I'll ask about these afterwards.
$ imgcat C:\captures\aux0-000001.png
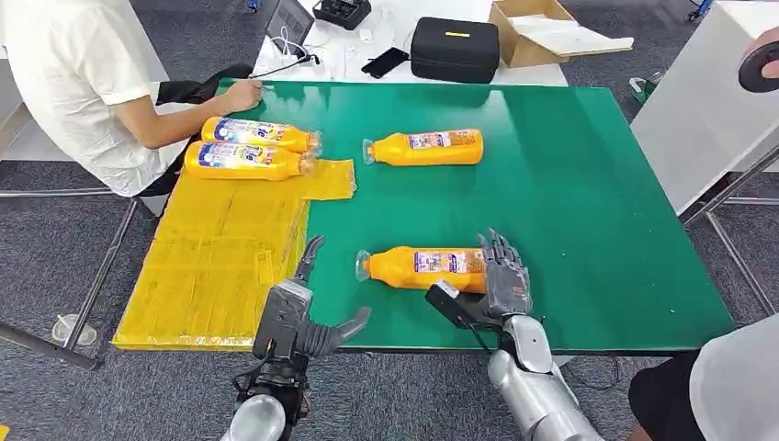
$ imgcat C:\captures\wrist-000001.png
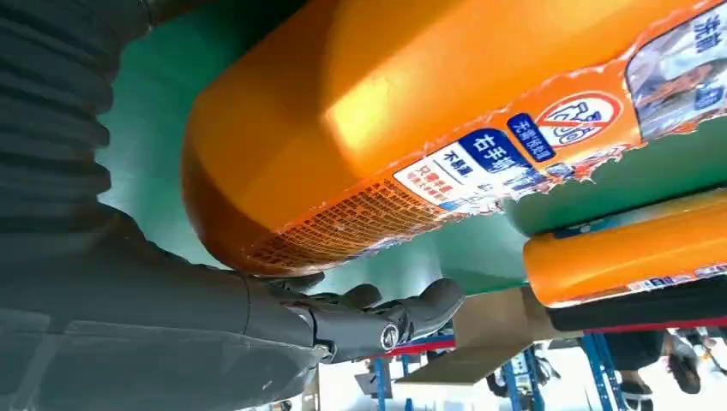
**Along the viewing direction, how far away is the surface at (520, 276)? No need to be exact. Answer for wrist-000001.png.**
63 centimetres

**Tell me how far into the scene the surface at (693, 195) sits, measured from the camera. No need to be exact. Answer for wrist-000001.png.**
31 centimetres

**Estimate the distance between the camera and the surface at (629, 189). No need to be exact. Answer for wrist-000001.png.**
30 centimetres

